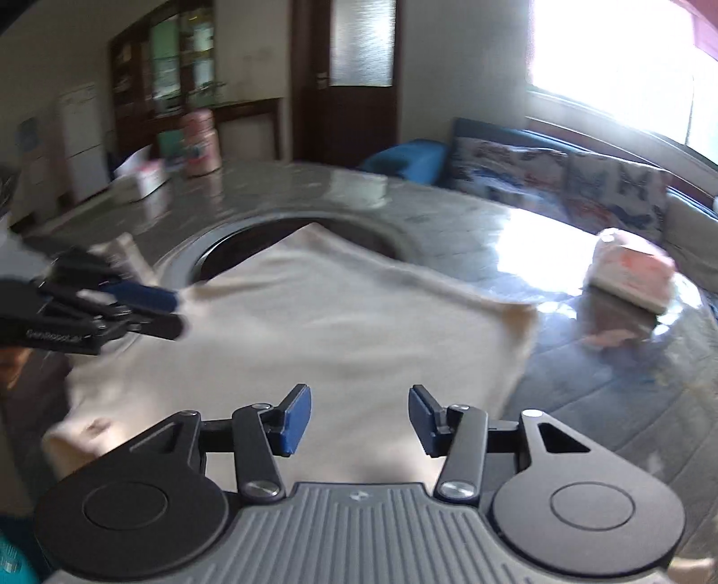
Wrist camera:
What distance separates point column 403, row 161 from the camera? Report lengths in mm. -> It's roughly 1243 mm from the lens.
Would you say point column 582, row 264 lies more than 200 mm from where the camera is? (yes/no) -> yes
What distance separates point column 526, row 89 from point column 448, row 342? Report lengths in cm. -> About 197.2 cm.
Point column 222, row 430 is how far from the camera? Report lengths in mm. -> 84 mm or so.
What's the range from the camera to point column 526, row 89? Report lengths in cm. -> It's roughly 142.8 cm from the lens.
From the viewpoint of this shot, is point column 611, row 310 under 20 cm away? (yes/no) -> no
